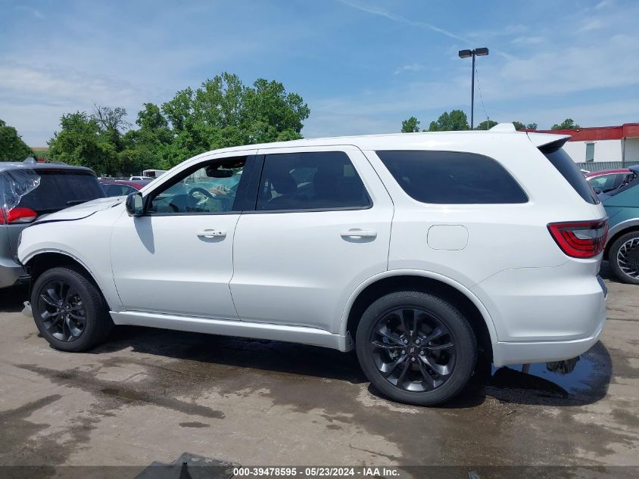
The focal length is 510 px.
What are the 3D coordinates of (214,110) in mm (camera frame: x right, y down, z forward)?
(-14474, -17770, 70885)

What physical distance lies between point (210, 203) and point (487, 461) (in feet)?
9.15

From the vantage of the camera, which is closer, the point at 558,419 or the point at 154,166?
the point at 558,419

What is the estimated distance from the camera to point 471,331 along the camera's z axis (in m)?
3.44

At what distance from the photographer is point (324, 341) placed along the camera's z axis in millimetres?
3850

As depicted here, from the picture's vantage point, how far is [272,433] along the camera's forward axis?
332 centimetres

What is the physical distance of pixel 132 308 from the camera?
4556mm

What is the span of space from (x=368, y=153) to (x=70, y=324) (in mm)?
3274

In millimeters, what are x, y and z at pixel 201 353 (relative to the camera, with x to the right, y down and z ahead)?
(-1129, 1089, 4892)

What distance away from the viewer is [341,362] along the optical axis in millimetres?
4609

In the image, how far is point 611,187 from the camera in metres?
8.99

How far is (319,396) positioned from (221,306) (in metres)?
1.05

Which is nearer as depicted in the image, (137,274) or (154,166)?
(137,274)

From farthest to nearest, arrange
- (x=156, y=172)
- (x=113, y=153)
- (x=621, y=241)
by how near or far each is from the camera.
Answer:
(x=113, y=153), (x=156, y=172), (x=621, y=241)

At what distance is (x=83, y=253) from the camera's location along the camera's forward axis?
4.61 metres

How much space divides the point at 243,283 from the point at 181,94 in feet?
234

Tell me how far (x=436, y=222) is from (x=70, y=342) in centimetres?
360

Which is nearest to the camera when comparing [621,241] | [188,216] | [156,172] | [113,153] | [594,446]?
[594,446]

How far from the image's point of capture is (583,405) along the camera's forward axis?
3682mm

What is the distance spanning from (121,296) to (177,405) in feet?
4.22

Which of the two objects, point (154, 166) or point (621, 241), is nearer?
point (621, 241)

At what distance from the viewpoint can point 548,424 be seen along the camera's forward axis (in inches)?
134

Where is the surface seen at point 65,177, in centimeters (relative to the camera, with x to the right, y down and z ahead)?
(-328, -80, 664)
